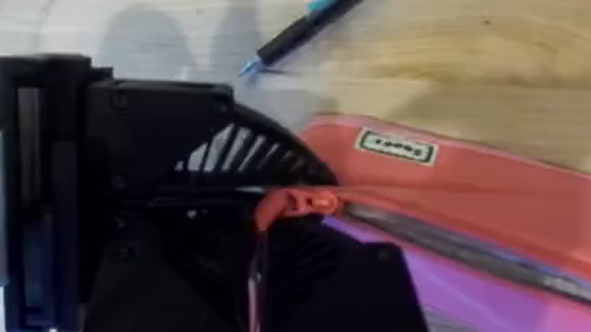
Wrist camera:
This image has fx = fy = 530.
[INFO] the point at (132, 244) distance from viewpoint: 0.164 m.
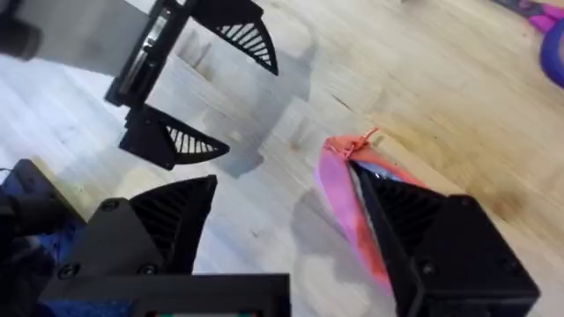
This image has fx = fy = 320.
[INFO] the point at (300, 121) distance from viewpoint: 0.437 m.
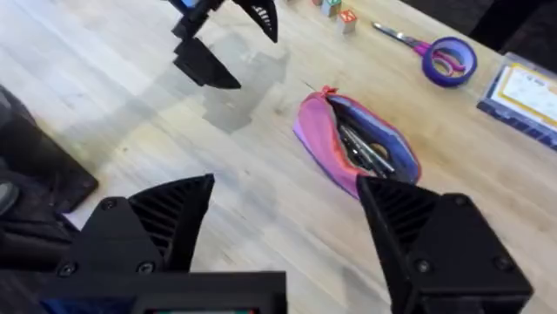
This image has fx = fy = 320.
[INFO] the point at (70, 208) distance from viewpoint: 0.504 m.
